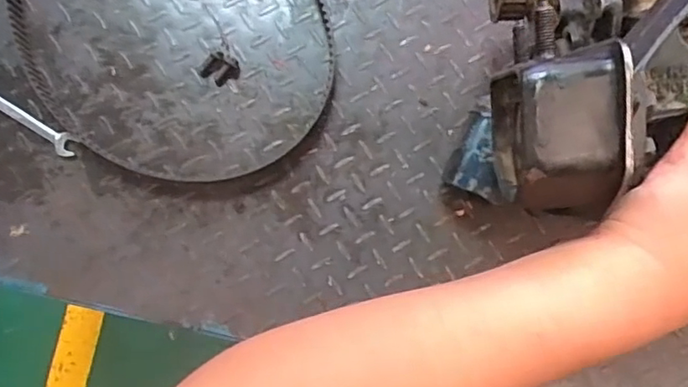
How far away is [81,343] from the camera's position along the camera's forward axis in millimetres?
1281

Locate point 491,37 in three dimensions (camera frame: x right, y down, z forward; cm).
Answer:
(16.8, -17.8, 65.5)

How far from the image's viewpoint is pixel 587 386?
1.993ft

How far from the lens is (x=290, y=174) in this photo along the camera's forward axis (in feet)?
2.102

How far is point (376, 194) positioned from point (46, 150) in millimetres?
361

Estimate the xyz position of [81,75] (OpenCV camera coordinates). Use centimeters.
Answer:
(-29.0, -13.0, 63.2)

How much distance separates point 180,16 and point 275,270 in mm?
310

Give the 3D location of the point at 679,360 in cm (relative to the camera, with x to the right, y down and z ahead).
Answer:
(35.6, 17.7, 61.3)

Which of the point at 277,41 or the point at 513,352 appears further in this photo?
the point at 277,41

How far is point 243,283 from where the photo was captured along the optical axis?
2.030 feet

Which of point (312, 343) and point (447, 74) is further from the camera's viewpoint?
point (447, 74)

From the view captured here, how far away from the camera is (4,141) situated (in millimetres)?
618

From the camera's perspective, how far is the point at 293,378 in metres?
0.252

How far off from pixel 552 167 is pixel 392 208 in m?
0.366

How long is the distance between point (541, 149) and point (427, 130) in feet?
1.239

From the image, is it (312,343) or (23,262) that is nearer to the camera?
(312,343)

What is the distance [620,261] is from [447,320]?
9.1 cm

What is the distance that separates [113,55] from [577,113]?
1.771 feet

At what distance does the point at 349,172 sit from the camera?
0.635 meters

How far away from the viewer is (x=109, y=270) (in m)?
0.618

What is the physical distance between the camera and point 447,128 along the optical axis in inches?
25.20
